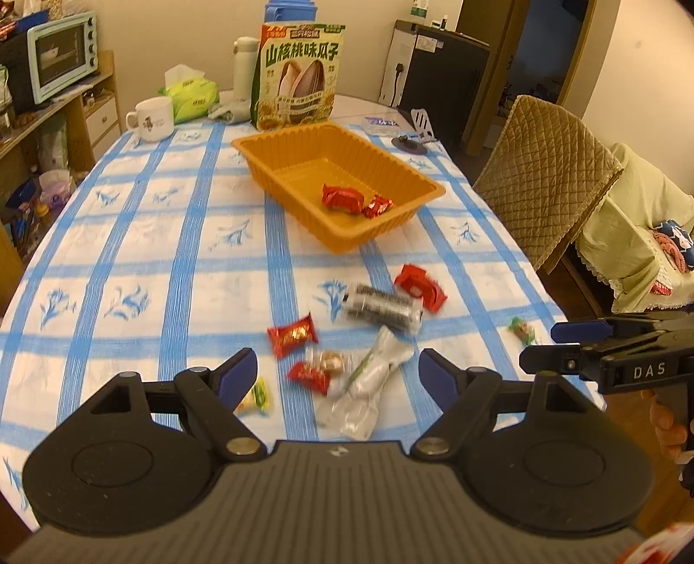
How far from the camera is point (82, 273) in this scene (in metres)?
0.32

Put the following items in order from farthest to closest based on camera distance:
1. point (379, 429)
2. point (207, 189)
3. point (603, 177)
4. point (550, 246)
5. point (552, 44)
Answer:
1. point (552, 44)
2. point (550, 246)
3. point (603, 177)
4. point (207, 189)
5. point (379, 429)

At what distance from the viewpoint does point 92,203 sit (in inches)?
16.42

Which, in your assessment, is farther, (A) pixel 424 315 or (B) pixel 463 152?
(B) pixel 463 152

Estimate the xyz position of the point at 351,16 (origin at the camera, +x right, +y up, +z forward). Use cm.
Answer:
(5.5, 105.2, 101.1)

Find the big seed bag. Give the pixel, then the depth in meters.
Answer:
[299,76], 0.594 meters

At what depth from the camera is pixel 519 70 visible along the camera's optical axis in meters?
3.06

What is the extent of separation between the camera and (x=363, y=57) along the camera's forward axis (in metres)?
1.16

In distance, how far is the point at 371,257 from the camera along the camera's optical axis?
1.386 feet

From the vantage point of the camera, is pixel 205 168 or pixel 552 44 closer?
pixel 205 168

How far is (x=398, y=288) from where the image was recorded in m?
0.39

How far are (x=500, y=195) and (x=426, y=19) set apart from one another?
2.585ft

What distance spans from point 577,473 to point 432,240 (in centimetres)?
44.8

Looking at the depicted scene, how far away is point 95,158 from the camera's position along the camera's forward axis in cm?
99.4

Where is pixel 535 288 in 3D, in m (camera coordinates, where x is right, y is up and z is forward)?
(0.307, -0.022, 0.436)

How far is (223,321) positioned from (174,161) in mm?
378

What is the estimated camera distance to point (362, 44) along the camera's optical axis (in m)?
1.11

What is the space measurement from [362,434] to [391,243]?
270 millimetres
